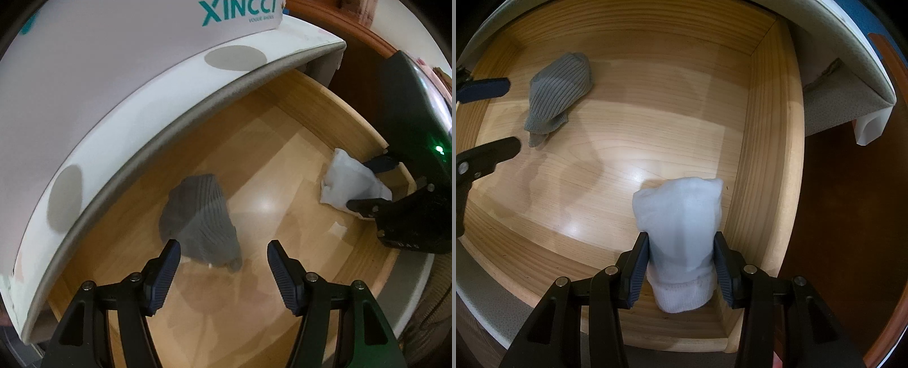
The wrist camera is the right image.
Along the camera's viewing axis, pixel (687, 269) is 103 millimetres out.
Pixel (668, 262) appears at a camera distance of 103 millimetres.
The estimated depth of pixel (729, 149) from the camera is 159 millimetres.
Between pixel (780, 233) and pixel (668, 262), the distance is 70 millimetres.
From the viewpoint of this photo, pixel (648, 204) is 107 millimetres away.
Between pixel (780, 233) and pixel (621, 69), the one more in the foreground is pixel (780, 233).
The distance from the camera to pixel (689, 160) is 156 millimetres.
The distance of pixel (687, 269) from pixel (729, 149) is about 114 millimetres.
